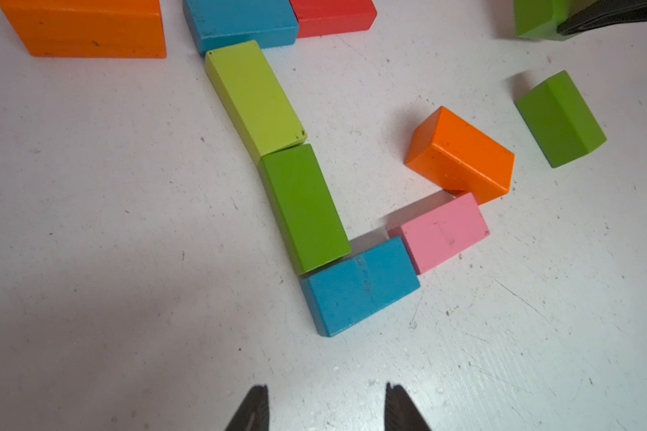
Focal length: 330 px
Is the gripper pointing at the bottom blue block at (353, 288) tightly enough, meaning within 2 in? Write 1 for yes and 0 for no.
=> 1
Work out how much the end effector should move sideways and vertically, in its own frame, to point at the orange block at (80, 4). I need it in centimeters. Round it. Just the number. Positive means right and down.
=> (-10, -10)
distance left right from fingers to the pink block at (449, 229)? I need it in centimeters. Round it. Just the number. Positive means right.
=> 7
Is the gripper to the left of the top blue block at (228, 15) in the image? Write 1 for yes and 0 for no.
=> 0
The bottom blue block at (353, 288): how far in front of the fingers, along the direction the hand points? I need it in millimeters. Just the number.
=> 72
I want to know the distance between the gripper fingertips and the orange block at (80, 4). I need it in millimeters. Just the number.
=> 177
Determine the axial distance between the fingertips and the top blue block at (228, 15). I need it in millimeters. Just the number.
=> 147
